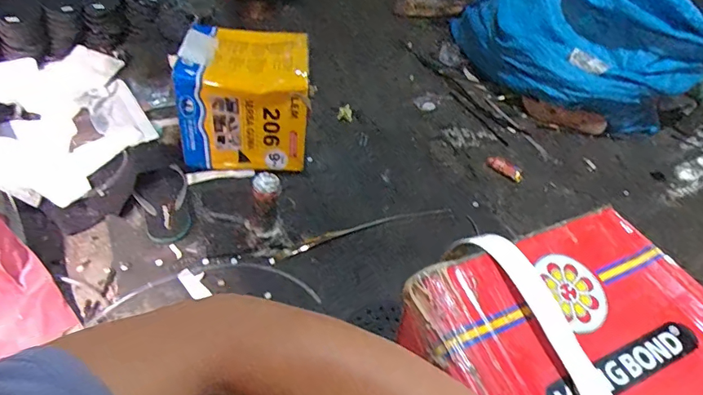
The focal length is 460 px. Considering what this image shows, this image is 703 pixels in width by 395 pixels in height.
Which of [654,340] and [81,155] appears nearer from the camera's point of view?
[654,340]

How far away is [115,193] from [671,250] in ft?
3.89

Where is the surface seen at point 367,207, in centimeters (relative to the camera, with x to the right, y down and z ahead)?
(3.7, 2.4, 107.4)

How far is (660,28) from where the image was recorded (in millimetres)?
1060

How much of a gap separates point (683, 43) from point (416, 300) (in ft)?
3.57

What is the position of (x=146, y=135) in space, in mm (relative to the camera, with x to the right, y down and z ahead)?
(-434, -130, 981)

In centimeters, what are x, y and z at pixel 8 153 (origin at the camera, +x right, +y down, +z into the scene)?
(-66.7, -8.5, 90.1)

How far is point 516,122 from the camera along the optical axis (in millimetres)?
1266

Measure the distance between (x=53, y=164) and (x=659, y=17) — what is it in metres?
1.35

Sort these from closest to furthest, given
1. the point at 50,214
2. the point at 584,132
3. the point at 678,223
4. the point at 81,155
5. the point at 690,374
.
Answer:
the point at 690,374 < the point at 50,214 < the point at 81,155 < the point at 678,223 < the point at 584,132

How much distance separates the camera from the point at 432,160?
1.11 meters

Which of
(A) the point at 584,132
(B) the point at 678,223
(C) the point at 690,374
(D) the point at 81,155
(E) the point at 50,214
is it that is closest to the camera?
(C) the point at 690,374

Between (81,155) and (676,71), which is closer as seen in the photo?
(81,155)

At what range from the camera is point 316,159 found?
1074 mm

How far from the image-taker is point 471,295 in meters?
0.36

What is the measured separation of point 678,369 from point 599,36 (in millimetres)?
985

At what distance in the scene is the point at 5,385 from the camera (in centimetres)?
20.1

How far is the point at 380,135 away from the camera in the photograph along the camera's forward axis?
1116 millimetres

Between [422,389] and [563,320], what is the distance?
0.526ft

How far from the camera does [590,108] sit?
1206mm

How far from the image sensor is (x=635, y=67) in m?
1.12

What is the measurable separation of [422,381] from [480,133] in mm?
1039
